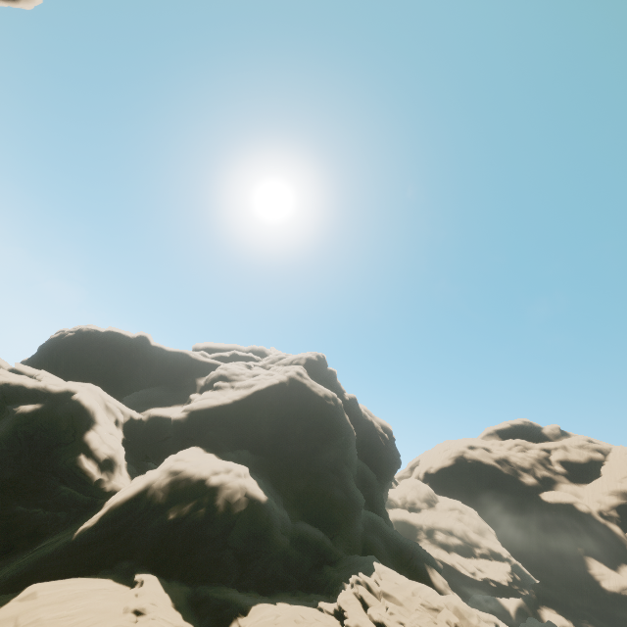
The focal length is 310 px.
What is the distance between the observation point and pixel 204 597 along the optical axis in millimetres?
17844

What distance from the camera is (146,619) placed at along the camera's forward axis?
46.6 feet

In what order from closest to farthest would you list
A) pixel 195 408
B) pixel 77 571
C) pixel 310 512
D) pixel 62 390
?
pixel 77 571 < pixel 62 390 < pixel 310 512 < pixel 195 408

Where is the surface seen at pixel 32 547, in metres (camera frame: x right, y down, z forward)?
(-20.37, 16.96, 22.75)

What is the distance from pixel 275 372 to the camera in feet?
158

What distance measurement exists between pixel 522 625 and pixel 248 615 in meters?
81.3

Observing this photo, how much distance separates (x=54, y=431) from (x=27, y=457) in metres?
1.93

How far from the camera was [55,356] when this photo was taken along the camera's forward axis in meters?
45.0

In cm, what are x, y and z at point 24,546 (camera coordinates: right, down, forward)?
(-2115, 1700, 2291)

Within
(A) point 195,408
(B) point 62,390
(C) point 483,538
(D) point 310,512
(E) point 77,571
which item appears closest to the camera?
(E) point 77,571

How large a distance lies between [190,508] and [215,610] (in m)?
5.92

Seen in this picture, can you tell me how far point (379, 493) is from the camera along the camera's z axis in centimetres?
5253

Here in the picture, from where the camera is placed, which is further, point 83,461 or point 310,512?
point 310,512

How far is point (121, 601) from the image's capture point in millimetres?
15406

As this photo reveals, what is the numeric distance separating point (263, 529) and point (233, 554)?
10.4ft

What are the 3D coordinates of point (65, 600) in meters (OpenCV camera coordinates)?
(-11.67, 13.46, 14.73)

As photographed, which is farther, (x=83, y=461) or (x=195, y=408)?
(x=195, y=408)

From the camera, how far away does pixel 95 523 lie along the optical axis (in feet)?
65.1

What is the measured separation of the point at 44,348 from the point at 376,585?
5173 cm

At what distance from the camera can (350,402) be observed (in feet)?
204

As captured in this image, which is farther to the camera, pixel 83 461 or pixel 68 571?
pixel 83 461

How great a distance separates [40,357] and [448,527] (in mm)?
86793

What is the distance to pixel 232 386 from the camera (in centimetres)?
4241
